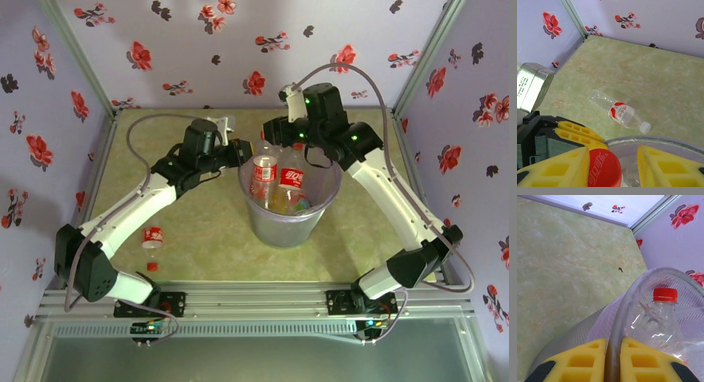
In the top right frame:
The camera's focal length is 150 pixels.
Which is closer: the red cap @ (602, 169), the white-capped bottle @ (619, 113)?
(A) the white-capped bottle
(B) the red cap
(B)
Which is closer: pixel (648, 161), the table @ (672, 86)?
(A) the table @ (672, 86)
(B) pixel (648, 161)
(B)
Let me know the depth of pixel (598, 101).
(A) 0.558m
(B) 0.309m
(A)
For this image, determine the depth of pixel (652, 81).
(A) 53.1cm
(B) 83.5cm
(A)
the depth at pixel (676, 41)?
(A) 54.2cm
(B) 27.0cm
(A)
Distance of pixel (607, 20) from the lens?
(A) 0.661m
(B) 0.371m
(A)
